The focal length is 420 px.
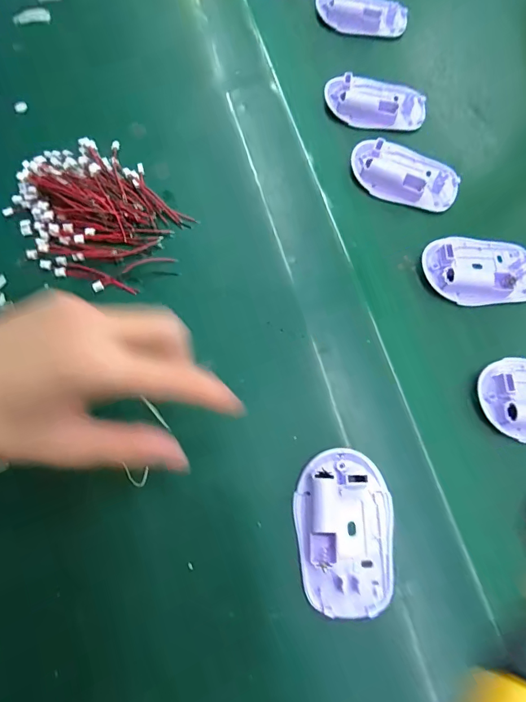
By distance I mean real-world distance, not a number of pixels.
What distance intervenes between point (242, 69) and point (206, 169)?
122 millimetres

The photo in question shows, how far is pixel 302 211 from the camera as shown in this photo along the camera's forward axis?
0.351 metres

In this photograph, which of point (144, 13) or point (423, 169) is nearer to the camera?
point (423, 169)

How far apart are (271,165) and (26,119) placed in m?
0.237

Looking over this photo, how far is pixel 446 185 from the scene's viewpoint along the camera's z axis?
1.203 feet

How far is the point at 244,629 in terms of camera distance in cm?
25.3

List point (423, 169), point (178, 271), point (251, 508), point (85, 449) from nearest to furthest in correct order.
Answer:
point (85, 449)
point (251, 508)
point (178, 271)
point (423, 169)

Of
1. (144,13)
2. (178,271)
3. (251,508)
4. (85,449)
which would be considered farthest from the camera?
(144,13)

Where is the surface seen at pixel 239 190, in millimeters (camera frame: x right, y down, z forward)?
(-20, -139, 362)

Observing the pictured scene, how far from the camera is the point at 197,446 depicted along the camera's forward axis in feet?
0.952

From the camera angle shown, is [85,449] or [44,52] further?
[44,52]

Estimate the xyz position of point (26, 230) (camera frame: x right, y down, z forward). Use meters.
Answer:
(-0.194, -0.098, 0.342)

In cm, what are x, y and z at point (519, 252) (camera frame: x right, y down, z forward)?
(21.4, -8.2, 34.9)

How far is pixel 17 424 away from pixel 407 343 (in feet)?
0.905

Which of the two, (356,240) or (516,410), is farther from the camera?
(356,240)

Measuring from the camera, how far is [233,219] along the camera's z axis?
13.84 inches

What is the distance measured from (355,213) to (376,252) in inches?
1.61

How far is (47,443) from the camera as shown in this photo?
202mm

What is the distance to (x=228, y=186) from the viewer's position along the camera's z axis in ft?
1.191

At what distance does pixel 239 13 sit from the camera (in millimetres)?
439

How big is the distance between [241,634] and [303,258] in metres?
0.265

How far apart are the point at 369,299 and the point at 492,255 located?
0.112 metres

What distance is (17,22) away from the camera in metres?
0.427
